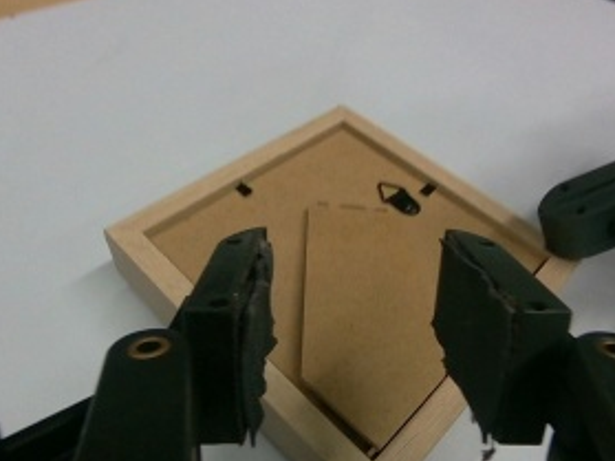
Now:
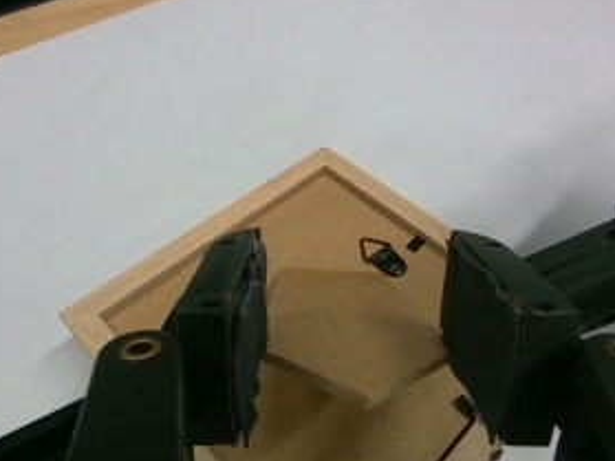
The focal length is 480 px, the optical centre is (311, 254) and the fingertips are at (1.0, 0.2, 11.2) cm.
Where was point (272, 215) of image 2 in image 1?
[296, 159]
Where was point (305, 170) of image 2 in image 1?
[325, 123]
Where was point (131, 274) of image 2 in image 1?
[171, 199]
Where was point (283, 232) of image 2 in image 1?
[307, 174]
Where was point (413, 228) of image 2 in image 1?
[425, 176]
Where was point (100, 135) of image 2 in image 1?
[122, 90]
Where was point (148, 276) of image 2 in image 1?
[187, 202]
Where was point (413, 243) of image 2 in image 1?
[425, 189]
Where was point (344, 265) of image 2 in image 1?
[364, 204]
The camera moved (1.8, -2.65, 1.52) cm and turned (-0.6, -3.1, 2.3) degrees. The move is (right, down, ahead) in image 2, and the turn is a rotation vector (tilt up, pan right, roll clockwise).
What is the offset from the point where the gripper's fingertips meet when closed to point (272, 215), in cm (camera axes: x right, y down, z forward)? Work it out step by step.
In image 1: (296, 159)
Lens distortion: small
With the camera's turn undone = (296, 159) rotated by (0.6, 3.1, -2.3) degrees = (318, 154)
Parallax in y = 154 - 215 = -61 px
Pixels from centre = 154 - 254 = -100 px
Depth = (focal length * move down - pixels from centre * move ahead) / parallax = (480 * (-2.65) - (-100) * 1.52) / (-61) = (-1272 - (-152)) / (-61) = -1120 / (-61) = 18.4 cm
Right of the camera = (x - centre x) * depth / focal length = (272 - 311) * 18.4 / 480 = -1.5 cm
Down from the camera = (y - centre y) * depth / focal length = (215 - 254) * 18.4 / 480 = -1.5 cm
From the fingertips = (right, down, depth) - fingertips = (-1.5, -1.5, 18.4) - (1.0, 0.2, 11.2) = (-2.5, -1.7, 7.2) cm
Would closing now pinch that exact spot? no
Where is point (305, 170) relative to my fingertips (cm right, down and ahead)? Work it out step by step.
In image 1: (325, 123)
Lens distortion: small
With the camera's turn undone = (325, 123) rotated by (0.6, 3.1, -2.3) degrees = (346, 116)
Parallax in y = 116 - 170 = -54 px
Pixels from centre = 116 - 254 = -138 px
Depth = (focal length * move down - pixels from centre * move ahead) / parallax = (480 * (-2.65) - (-138) * 1.52) / (-54) = (-1272 - (-209.76)) / (-54) = -1062.24 / (-54) = 19.7 cm
Right of the camera = (x - centre x) * depth / focal length = (305 - 311) * 19.7 / 480 = -0.2 cm
Down from the camera = (y - centre y) * depth / focal length = (170 - 254) * 19.7 / 480 = -3.4 cm
From the fingertips = (right, down, depth) - fingertips = (-0.2, -3.4, 19.7) - (1.0, 0.2, 11.2) = (-1.2, -3.6, 8.5) cm
Would closing now pinch that exact spot? no
